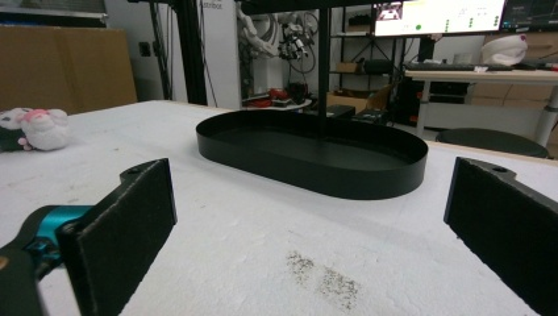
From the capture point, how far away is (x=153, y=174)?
81 millimetres

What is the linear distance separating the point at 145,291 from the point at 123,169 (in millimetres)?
207

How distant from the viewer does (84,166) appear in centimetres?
34.8

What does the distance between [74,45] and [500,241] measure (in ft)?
7.172

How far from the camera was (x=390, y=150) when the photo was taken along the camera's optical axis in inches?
14.11

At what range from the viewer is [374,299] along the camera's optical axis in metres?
0.157

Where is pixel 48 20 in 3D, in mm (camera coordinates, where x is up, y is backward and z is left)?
(1032, -2137, 1734)

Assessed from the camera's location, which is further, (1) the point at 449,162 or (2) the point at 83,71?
(2) the point at 83,71

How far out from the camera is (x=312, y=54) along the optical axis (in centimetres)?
350.0

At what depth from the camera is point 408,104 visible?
2.527 metres

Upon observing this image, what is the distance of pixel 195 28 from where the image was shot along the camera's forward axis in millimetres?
1436

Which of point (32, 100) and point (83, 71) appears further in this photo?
point (83, 71)

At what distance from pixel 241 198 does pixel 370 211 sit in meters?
0.114

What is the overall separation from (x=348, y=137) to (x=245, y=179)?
6.81 inches

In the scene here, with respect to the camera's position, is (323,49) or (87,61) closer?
(323,49)

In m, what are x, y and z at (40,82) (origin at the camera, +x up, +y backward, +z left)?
(0.428, -1.612, 1.354)

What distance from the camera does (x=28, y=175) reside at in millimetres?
325

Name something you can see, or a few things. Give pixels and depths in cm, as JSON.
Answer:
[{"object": "plush toy", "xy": [37, 129], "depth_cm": 37.9}, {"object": "tray", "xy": [316, 154], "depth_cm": 35.9}]
